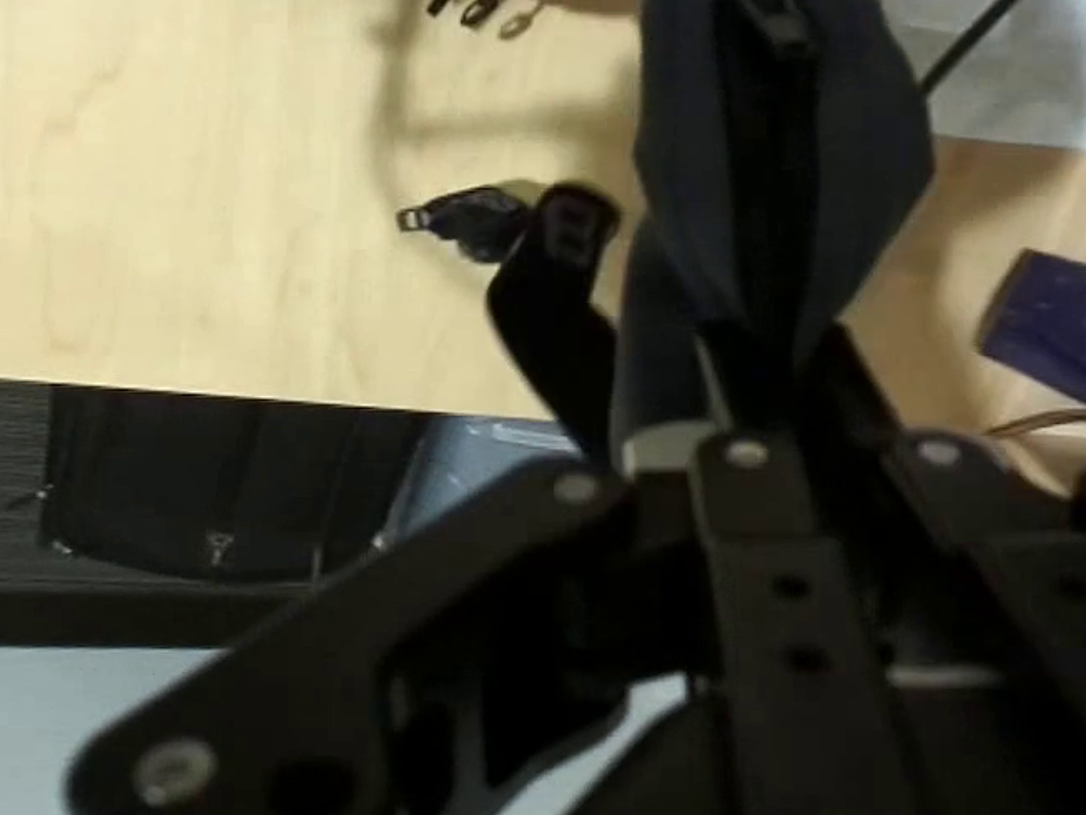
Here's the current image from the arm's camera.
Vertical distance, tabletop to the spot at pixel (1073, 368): 7.1 cm
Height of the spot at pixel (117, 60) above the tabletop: 0.0 cm
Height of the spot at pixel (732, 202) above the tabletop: 33.5 cm
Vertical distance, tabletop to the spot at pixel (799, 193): 33.8 cm
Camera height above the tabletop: 47.4 cm
